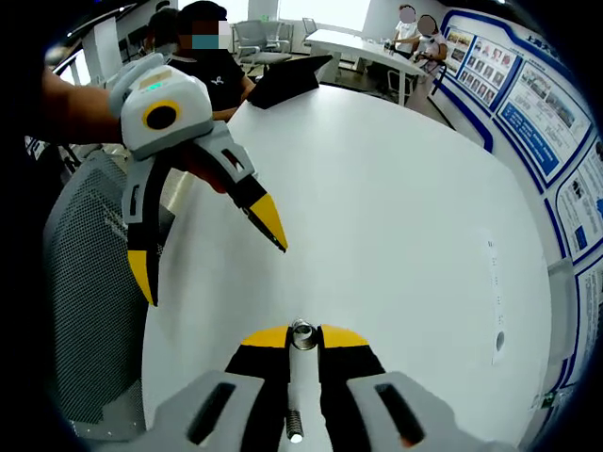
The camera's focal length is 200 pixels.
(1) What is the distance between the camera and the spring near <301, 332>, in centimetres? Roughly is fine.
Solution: About 11 centimetres.
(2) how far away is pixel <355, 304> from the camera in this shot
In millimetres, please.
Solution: About 219 millimetres.
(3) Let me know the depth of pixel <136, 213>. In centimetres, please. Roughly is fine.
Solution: About 12 centimetres.
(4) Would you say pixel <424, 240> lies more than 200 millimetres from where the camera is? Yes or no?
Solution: Yes.
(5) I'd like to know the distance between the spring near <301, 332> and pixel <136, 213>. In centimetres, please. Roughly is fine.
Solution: About 15 centimetres.
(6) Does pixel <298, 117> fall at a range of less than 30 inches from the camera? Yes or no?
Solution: Yes.
